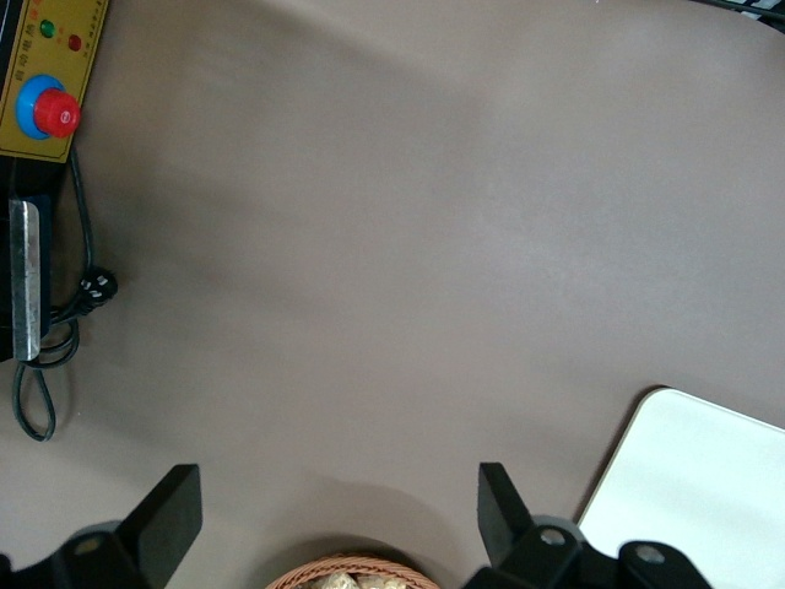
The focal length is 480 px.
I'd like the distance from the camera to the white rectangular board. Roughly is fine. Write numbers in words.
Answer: Fifty-three centimetres.
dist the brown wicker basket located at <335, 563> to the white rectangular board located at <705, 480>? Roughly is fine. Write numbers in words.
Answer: Forty-three centimetres.
